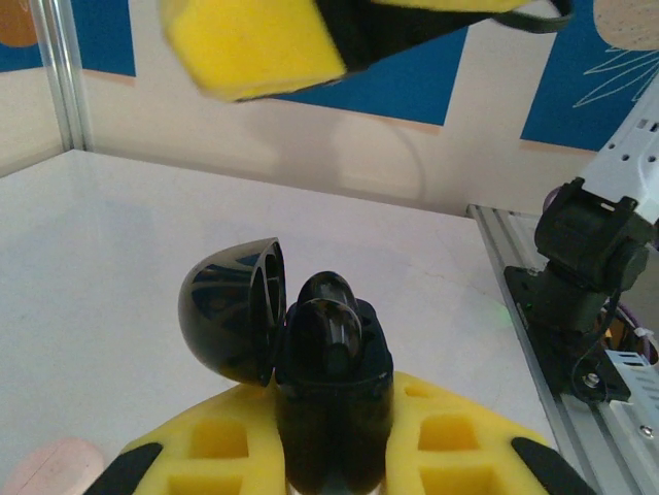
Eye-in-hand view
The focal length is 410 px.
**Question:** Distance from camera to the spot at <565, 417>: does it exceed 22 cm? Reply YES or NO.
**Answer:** YES

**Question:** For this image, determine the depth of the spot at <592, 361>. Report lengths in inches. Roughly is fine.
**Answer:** It's about 15 in away.

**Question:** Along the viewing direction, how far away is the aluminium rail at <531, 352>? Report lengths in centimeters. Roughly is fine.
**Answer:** I'd say 40 cm.

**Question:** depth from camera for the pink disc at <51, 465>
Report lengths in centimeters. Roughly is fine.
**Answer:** The pink disc at <51, 465> sits about 23 cm away.

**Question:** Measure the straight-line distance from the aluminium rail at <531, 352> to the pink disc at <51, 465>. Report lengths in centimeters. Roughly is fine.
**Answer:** I'd say 40 cm.

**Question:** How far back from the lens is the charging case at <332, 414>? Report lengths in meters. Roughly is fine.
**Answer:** It's 0.06 m away.

